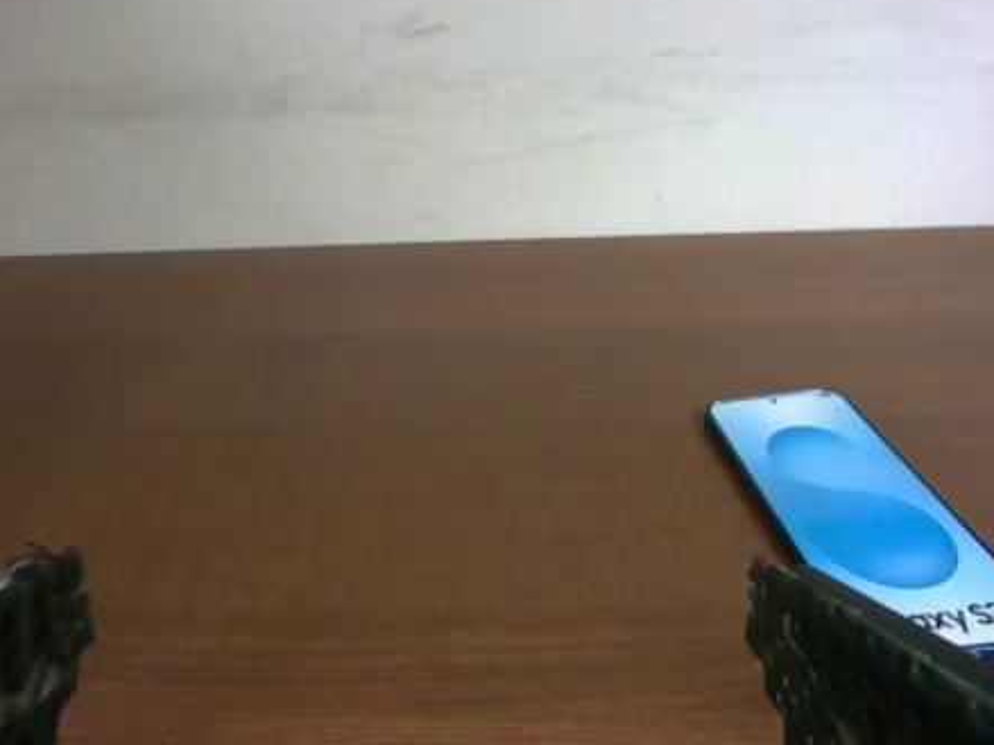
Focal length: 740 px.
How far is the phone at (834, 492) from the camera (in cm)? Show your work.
Physical size: about 15.6 cm
Edge pixels: (746, 399), (990, 655)
Size in the image = sqrt((990 - 746)^2 + (655 - 399)^2) = 354 px
Distance = focal length * physical size / size in the image = 740 * 15.6 / 354 = 32.6 cm
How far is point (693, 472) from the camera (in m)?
0.36
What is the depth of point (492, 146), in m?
0.59
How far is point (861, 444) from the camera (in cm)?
35.7
